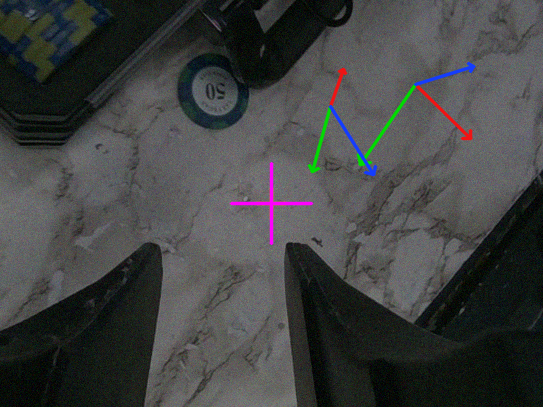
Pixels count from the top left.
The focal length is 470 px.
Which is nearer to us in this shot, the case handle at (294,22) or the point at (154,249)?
The point at (154,249)

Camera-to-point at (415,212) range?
31.9 cm

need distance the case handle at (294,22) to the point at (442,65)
13.9 cm

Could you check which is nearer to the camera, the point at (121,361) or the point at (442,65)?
The point at (121,361)

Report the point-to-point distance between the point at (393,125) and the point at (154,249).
21.7 cm

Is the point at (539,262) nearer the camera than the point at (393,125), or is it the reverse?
The point at (393,125)

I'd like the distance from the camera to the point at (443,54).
33.3 cm

